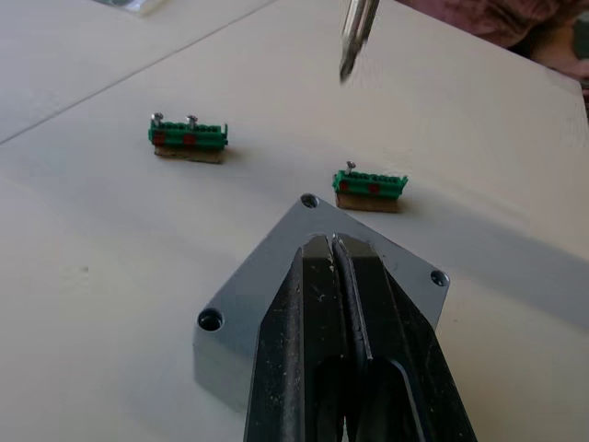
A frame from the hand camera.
Q1. Range to the spot at pixel column 137, row 158 in centimeters?
A1. 22 cm.

Q2. Find the distance between the spot at pixel column 332, row 178 and the spot at pixel column 417, row 207. In centimeters, please.
A2. 7 cm.

Q3. camera to the spot at pixel column 332, row 178 distance pls
In centimeters, please.
A3. 26 cm.

Q4. Range to the spot at pixel column 241, row 145 in centimeters?
A4. 25 cm.

Q5. From this vantage point, how far off is the spot at pixel column 417, row 207 in centimeters?
A5. 26 cm.

